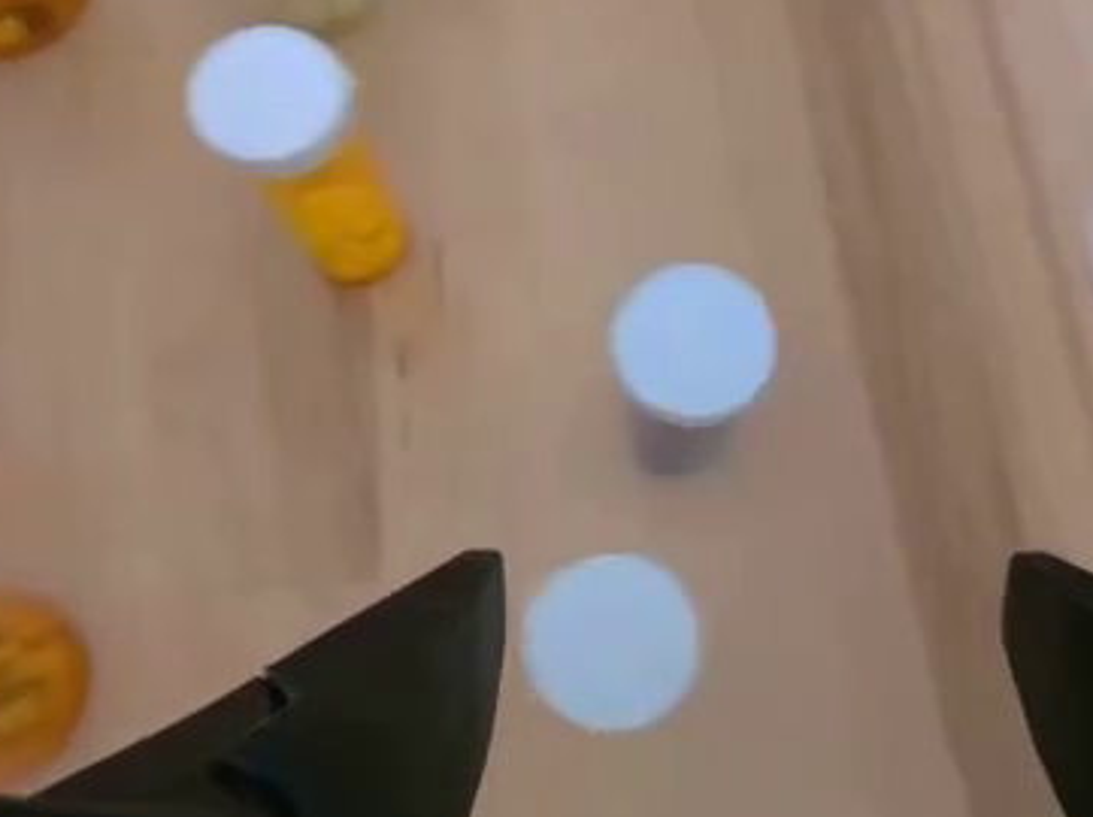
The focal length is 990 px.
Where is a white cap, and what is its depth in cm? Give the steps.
Location: (274, 86)
Endpoints: (197, 60), (346, 135)
Size in the image = sqrt((346 - 197)**2 + (135 - 60)**2) = 167 px
True size ~ 2.9 cm
Depth = focal length * true size / size in the image = 990 * 2.9 / 167 = 17.2 cm
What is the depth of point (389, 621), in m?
0.085
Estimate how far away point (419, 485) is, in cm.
21.4
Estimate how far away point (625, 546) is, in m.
0.212
